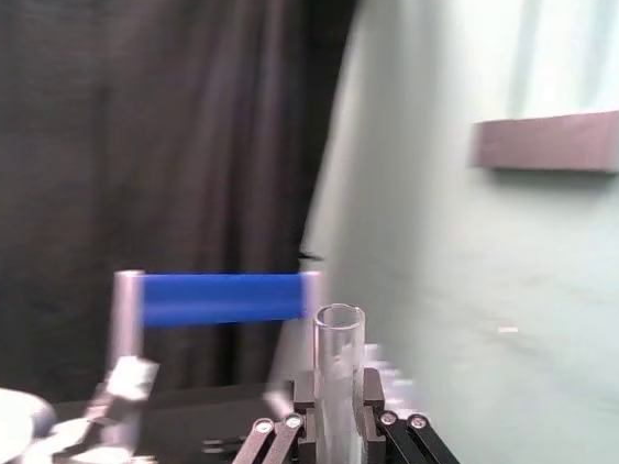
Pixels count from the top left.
### From the camera's viewpoint, is the point at column 13, row 408 closer in than the point at column 333, row 83? Write 1 for yes and 0 for no.
1

### Depth to the point at column 162, row 77, please.
Approx. 1149 mm

### Check which of the point at column 532, row 461 and the point at column 387, row 21 is farther from the camera.
The point at column 387, row 21

### I need to know which of the point at column 223, row 28 and the point at column 543, row 40 is farther from the camera.
The point at column 223, row 28

